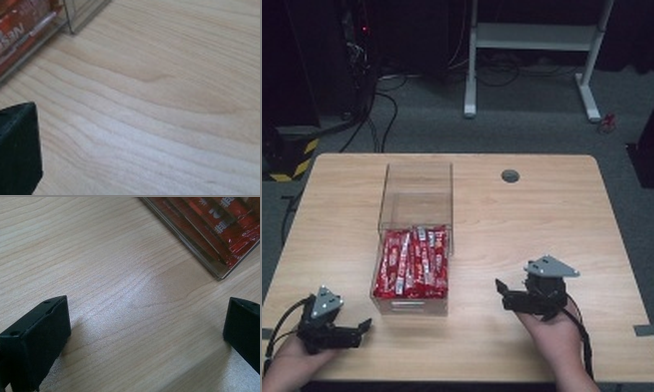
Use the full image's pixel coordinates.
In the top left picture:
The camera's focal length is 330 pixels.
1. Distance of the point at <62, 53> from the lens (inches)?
9.2 in
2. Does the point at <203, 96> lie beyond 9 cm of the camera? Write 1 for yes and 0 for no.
1
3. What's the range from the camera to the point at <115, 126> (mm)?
192 mm
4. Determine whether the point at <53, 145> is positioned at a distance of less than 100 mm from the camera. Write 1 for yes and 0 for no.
0
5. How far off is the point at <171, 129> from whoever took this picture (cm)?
18.9 cm
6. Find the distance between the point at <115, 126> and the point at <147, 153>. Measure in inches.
1.0 in
